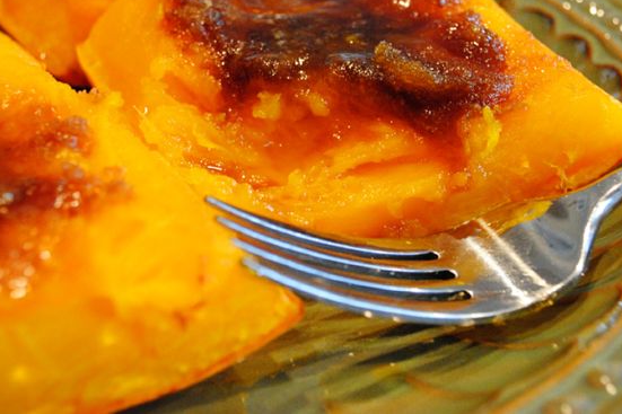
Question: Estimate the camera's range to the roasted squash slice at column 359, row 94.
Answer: About 241 millimeters.

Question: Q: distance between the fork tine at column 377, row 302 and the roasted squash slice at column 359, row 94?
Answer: About 45 millimeters.

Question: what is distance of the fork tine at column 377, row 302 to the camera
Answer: About 216 millimeters.

